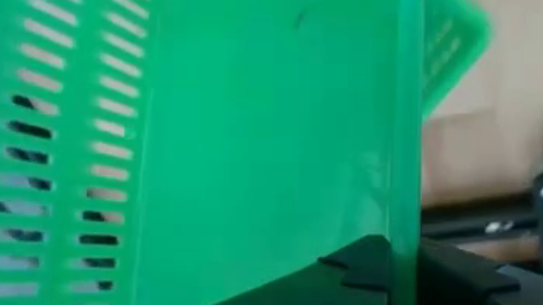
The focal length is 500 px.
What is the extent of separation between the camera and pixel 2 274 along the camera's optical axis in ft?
0.514

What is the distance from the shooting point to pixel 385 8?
0.578 ft

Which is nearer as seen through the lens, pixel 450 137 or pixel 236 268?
pixel 236 268

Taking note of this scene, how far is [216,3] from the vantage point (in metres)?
0.200

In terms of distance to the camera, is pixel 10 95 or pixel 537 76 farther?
pixel 537 76

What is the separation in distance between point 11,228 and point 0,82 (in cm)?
4.2

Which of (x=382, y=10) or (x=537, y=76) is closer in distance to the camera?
(x=382, y=10)

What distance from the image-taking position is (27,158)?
167mm

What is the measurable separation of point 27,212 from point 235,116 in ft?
0.237

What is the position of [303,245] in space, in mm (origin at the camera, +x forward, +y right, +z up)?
(171, 11, -32)

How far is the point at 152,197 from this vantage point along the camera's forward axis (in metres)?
0.195

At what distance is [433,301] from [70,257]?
0.134 metres

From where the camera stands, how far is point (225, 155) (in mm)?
188

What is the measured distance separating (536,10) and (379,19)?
10.7 cm

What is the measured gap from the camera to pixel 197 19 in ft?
0.659

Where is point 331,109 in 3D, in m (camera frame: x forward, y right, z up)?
(0.177, 0.021, 0.015)

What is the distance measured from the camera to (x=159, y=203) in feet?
0.634
